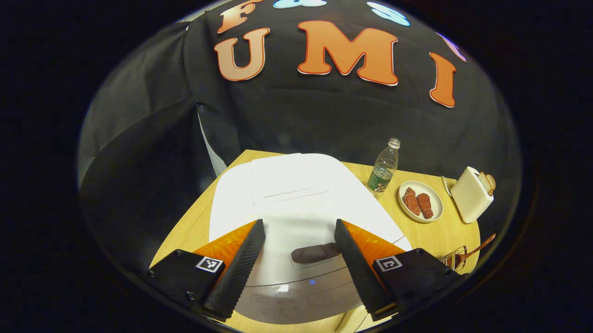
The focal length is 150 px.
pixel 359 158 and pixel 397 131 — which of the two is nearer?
pixel 397 131

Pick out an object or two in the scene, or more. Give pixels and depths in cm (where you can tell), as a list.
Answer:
- spoon [477, 250]
- wooden table [444, 231]
- white rice cooker [296, 189]: 19.3 cm

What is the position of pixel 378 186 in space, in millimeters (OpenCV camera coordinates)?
(223, 56, 357)

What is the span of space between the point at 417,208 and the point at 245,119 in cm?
83.0

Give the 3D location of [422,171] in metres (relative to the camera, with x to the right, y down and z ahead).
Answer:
(0.617, 0.020, 0.534)

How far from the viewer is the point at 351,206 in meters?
0.17

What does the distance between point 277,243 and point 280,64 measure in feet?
1.97

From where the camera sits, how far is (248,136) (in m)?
0.74

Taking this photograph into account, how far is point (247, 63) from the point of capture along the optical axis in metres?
0.44

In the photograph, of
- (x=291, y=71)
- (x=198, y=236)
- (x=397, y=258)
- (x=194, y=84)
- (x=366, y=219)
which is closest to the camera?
(x=397, y=258)

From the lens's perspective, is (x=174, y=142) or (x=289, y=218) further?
(x=174, y=142)

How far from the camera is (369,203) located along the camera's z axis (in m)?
0.17

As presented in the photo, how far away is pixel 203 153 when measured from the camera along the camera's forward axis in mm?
813

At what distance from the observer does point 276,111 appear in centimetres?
57.7

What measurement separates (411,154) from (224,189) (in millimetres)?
691

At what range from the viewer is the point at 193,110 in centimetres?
63.6

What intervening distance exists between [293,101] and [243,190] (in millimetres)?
471

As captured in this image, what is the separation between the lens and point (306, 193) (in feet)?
0.62
